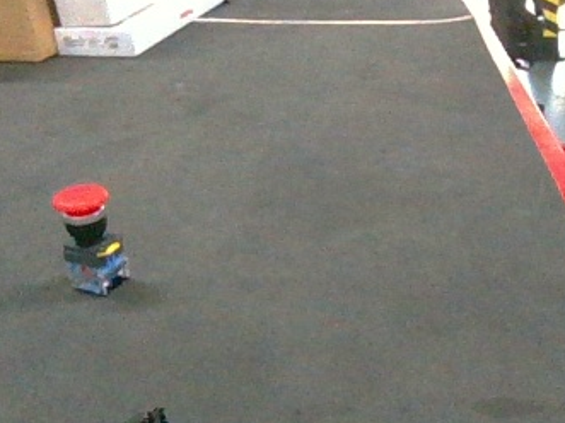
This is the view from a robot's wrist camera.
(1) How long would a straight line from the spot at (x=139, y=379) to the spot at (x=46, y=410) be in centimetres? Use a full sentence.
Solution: The spot at (x=46, y=410) lies at a distance from the spot at (x=139, y=379) of about 5.6 cm.
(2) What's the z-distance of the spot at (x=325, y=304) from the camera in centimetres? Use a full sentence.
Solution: The distance from the camera to the spot at (x=325, y=304) is 51.6 cm.
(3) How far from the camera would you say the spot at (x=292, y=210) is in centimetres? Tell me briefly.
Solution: The depth of the spot at (x=292, y=210) is 67.4 cm.
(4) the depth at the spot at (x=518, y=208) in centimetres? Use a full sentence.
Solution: The distance from the camera to the spot at (x=518, y=208) is 65.4 cm.
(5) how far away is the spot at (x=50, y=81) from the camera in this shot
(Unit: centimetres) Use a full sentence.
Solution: As far as I can tell, the spot at (x=50, y=81) is 112.3 cm from the camera.
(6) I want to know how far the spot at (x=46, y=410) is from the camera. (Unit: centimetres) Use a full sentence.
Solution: As far as I can tell, the spot at (x=46, y=410) is 43.0 cm from the camera.
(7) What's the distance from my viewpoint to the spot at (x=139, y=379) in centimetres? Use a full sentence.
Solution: From where the picture was taken, the spot at (x=139, y=379) is about 45.0 cm away.
